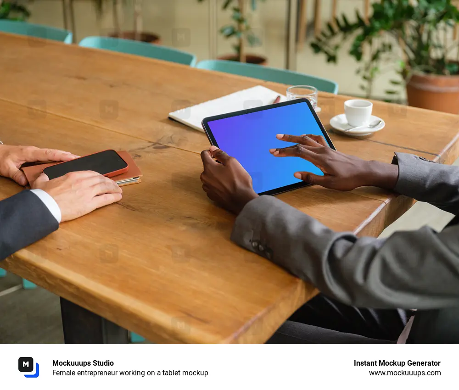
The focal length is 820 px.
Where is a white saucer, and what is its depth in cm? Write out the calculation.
Position in the image: (358, 132)
Endpoints: (330, 124), (383, 127)
Apparent span = √((383 − 330)² + (127 − 124)²) = 53 px
Real span ≈ 11.4 cm
Depth = focal length × real span ÷ apparent span = 820 × 11.4 ÷ 53 = 176.4 cm
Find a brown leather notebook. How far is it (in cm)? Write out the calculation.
Position in the image: (119, 179)
Endpoints: (22, 171), (141, 172)
Apparent span = √((141 − 22)² + (172 − 171)²) = 119 px
Real span ≈ 22.0 cm
Depth = focal length × real span ÷ apparent span = 820 × 22.0 ÷ 119 = 151.6 cm
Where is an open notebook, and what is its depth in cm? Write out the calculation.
Position in the image: (226, 105)
Endpoints: (170, 117), (284, 96)
Apparent span = √((284 − 170)² + (117 − 96)²) = 116 px
Real span ≈ 26.5 cm
Depth = focal length × real span ÷ apparent span = 820 × 26.5 ÷ 116 = 187.3 cm
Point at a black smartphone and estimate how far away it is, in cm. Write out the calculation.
Position in the image: (91, 163)
Endpoints: (43, 169), (126, 162)
Apparent span = √((126 − 43)² + (169 − 162)²) = 83 px
Real span ≈ 15.6 cm
Depth = focal length × real span ÷ apparent span = 820 × 15.6 ÷ 83 = 154.1 cm
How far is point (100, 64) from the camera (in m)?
2.237
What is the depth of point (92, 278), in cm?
125.4
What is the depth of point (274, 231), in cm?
129.5
